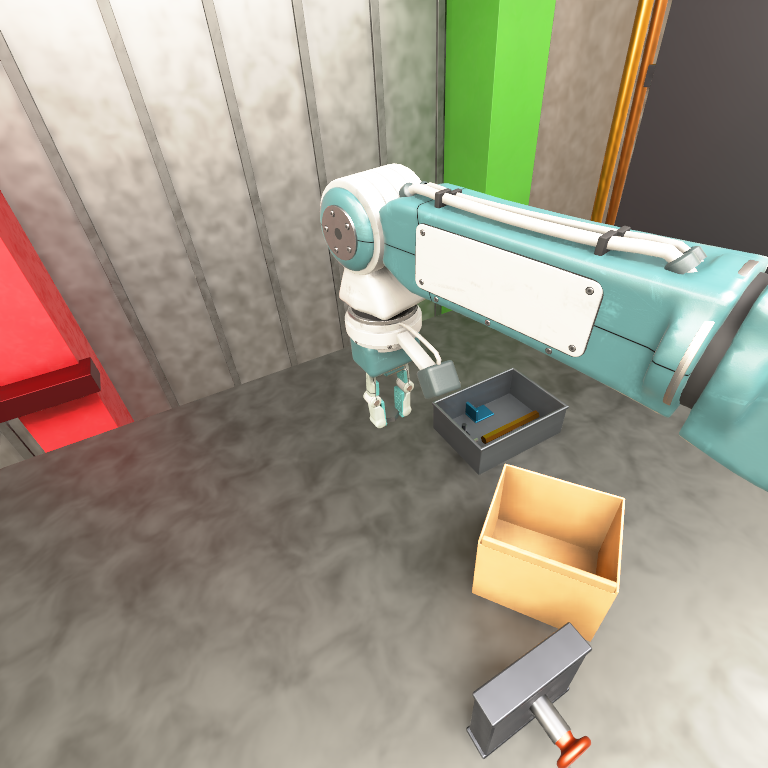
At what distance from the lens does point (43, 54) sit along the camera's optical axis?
1.049 m

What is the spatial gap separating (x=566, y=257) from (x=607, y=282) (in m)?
0.023

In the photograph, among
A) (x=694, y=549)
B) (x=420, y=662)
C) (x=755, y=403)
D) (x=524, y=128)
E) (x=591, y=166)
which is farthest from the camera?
(x=591, y=166)

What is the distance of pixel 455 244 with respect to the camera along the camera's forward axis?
25.7 centimetres

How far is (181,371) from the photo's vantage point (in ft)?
5.375

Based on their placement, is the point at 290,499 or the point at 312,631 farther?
the point at 290,499

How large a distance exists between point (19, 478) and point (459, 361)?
850mm

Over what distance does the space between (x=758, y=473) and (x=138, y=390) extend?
69.62 inches

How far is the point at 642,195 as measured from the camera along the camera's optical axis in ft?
3.493

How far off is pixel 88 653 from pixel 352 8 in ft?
5.508

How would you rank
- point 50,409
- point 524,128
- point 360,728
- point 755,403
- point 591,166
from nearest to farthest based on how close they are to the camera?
point 755,403
point 360,728
point 50,409
point 524,128
point 591,166

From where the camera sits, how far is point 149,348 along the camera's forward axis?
60.01 inches

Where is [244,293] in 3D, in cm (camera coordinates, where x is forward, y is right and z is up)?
(160.0, -51.7, 33.6)

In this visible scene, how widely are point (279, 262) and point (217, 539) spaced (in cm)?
119.5

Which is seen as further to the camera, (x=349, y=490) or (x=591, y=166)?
(x=591, y=166)

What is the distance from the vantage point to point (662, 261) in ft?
0.643

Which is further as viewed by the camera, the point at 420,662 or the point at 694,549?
the point at 694,549

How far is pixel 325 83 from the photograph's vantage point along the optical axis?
54.09 inches

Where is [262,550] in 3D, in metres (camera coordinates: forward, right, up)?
(0.613, -0.173, -0.236)

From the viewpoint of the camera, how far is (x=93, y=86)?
112.0 centimetres

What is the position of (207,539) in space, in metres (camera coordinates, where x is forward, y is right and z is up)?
(0.633, -0.259, -0.228)

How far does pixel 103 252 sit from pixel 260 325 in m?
0.560

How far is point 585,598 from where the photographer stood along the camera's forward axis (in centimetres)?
44.8
